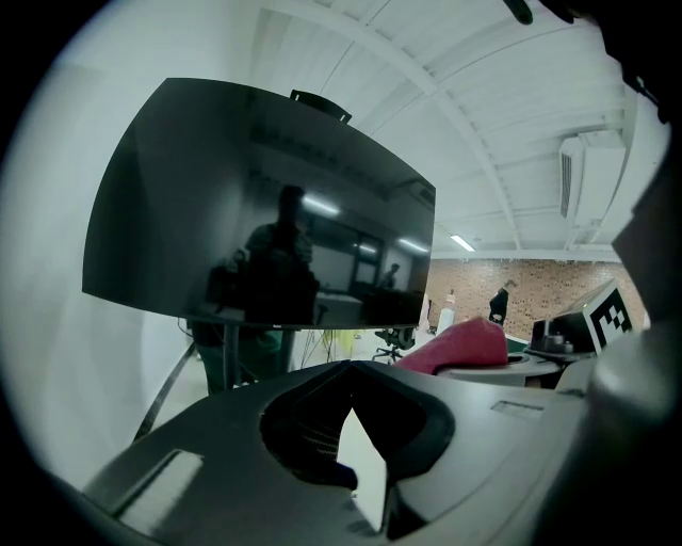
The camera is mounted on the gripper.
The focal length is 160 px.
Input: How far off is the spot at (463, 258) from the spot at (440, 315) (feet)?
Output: 6.1 ft
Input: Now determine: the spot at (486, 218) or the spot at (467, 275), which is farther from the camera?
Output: The spot at (467, 275)
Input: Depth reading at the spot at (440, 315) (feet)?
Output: 14.8 ft
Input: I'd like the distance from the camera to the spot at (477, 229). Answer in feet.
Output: 10.2 ft
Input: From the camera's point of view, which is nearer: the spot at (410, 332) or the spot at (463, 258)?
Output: The spot at (410, 332)
